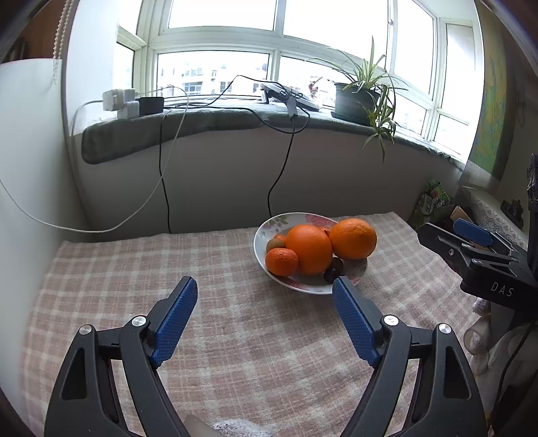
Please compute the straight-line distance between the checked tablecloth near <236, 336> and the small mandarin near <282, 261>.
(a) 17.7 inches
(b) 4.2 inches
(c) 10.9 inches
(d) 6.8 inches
b
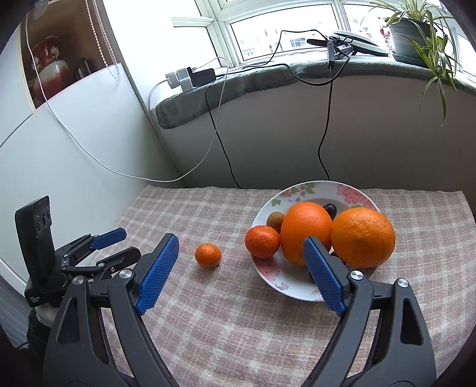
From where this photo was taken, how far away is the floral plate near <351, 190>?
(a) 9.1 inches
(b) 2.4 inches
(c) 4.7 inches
a
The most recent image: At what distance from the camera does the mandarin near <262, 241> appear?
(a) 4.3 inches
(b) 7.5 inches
b
